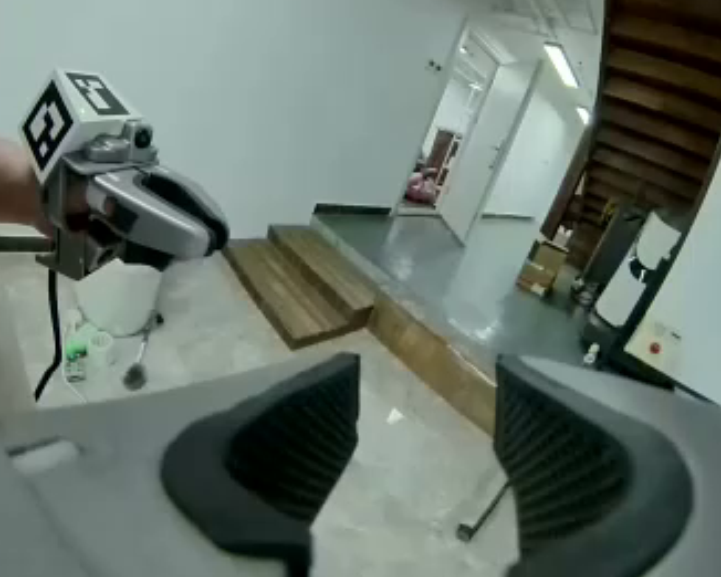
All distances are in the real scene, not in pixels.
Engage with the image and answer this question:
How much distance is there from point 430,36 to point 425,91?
1.643 feet

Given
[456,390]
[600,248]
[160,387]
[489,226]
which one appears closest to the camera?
[160,387]

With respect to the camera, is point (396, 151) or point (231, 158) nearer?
point (231, 158)

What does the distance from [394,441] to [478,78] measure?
4.03 metres

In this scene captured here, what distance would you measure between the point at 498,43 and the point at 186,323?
3.81m

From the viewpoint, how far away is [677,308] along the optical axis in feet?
2.42

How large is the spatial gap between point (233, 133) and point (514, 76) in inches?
109.90

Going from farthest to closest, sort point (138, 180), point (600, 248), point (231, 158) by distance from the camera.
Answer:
point (600, 248) > point (231, 158) > point (138, 180)

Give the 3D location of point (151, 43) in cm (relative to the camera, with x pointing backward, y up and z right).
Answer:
(-128.3, 112.0, -111.7)

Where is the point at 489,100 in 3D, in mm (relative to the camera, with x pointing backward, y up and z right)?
(-3089, 2048, 1406)

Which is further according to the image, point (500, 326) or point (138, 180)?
point (500, 326)

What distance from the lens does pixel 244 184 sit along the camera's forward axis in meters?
2.11

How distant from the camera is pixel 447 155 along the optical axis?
4.06 m

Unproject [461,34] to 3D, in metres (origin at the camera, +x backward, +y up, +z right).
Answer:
(-2.368, 2.308, 0.867)

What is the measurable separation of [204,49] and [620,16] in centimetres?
266.0

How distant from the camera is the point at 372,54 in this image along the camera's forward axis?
80.37 inches

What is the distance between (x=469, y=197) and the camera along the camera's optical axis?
3.23 metres

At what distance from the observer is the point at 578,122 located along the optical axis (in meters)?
4.19

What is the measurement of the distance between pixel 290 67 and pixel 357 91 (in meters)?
0.58

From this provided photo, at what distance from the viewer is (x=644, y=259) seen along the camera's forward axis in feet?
5.34

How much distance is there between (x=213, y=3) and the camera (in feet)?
4.27

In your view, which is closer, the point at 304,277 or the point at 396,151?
the point at 304,277

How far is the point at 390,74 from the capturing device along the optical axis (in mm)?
2240
